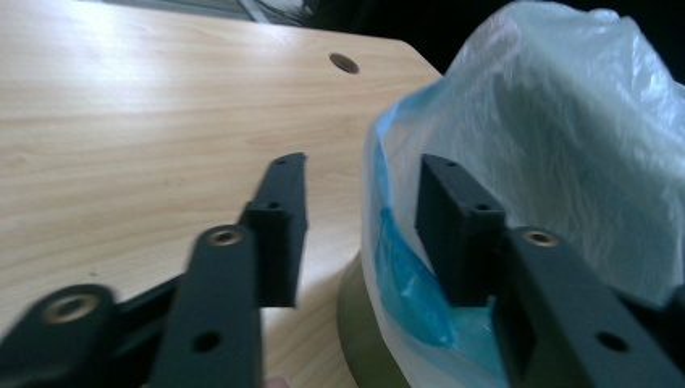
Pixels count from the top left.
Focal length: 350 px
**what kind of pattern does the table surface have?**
light wood grain

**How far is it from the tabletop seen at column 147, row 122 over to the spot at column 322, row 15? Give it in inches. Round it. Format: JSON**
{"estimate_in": 71}

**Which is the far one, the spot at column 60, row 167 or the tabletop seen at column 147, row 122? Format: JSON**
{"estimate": "tabletop seen at column 147, row 122"}

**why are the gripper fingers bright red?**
They aren't red, the gripper fingers are black.

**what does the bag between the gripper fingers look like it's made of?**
It looks like thin, translucent plastic.

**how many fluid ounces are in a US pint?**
A US pint is 16 US fluid ounces.

